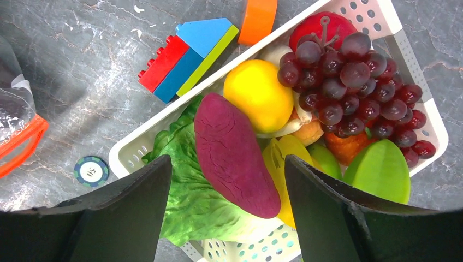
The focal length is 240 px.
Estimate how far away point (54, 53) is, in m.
0.262
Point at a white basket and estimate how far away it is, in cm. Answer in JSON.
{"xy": [128, 150], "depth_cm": 22.6}
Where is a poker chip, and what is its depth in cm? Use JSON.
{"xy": [90, 171], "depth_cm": 29.1}
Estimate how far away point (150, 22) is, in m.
0.267
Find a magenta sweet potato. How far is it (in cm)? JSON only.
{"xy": [235, 155], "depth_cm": 17.5}
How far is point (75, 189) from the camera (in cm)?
29.6
